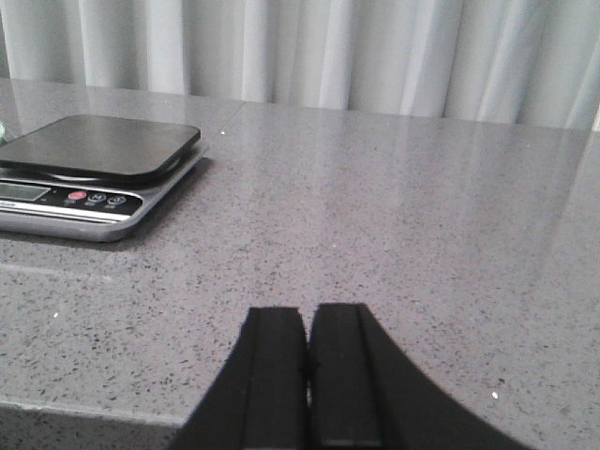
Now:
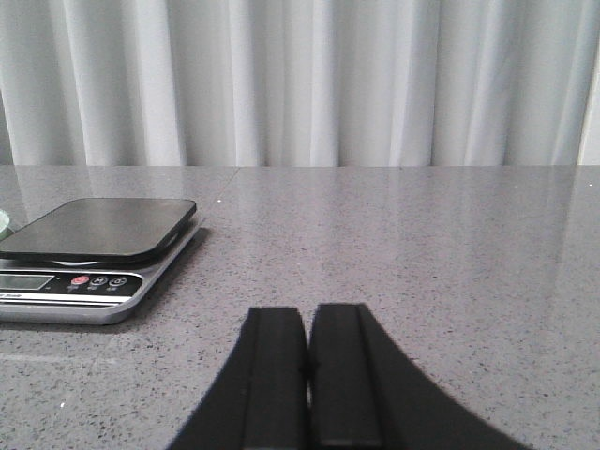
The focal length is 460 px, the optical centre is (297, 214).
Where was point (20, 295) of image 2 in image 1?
[14, 204]
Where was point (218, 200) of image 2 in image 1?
[222, 131]
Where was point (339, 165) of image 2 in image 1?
[349, 108]
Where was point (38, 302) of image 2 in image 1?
[33, 213]
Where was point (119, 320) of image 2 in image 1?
[116, 238]
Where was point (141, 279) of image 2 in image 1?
[140, 200]
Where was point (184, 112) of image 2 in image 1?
[190, 36]
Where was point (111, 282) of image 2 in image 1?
[109, 200]
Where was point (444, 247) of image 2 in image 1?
[452, 198]
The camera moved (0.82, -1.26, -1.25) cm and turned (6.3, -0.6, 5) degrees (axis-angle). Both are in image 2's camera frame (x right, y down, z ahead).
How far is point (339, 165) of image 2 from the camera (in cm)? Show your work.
In image 1: (349, 108)
Lens distortion: small
Corrected for the turn = (349, 108) rotated by (-6.3, 0.6, -5) degrees = (346, 156)
Parallax in y = 156 - 165 = -9 px, too small to triangulate
Estimated depth ≈ 79.9 cm
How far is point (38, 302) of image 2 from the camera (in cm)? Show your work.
In image 1: (33, 213)
Lens distortion: small
Corrected for the turn = (33, 213) rotated by (-6.3, 0.6, -5) degrees = (40, 287)
Parallax in y = 287 - 302 = -15 px
Pixels from centre = 287 - 214 = 73 px
Depth = (focal length · move down - pixels from centre · move ahead) / parallax = (460 · (-1.26) - 73 · (-1.25)) / (-15) = (-579.6 - (-91.25)) / (-15) = -488.35 / (-15) = 32.6 cm
